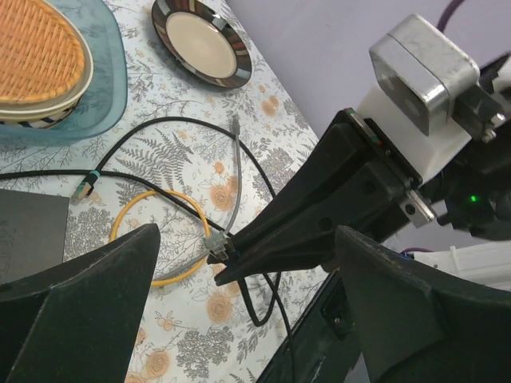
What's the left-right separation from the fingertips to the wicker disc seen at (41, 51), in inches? 9.8 inches to the left.
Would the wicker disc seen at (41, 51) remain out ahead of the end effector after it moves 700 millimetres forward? No.
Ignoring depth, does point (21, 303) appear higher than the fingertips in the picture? No.
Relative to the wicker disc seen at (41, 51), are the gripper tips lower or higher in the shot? Lower.
